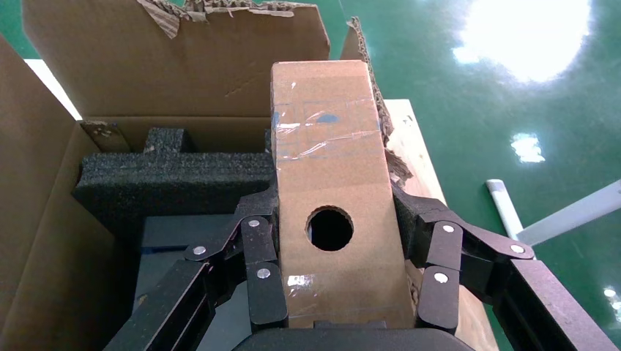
camera depth of the open big box at 184,58: 32.0 centimeters
camera range to the black foam blocks at 169,182: 34.8 centimeters
depth at the small brown box: 14.1 centimeters
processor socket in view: No
